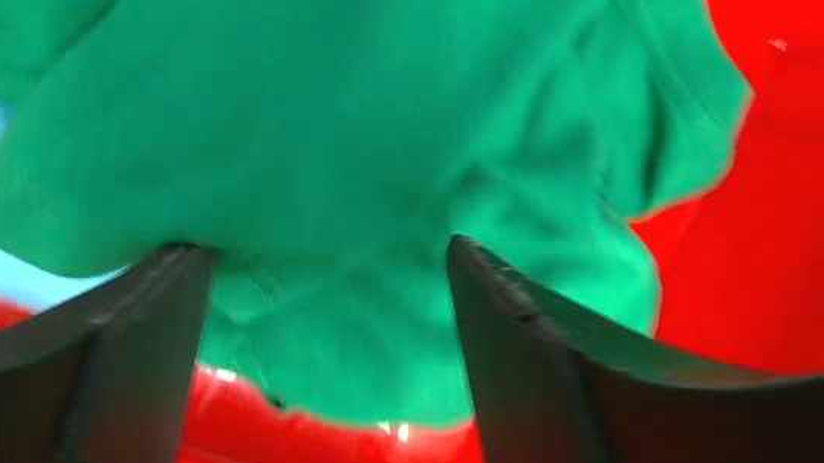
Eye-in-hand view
[request] If this image were displayed normally, would the part of the red tray at pixel (755, 243) show up on the right or left half?
[reply] right
[request] To push the red tray at pixel (755, 243) off the nearer of the photo's left and right edges, which side of it do I poke, left or right?
[reply] left
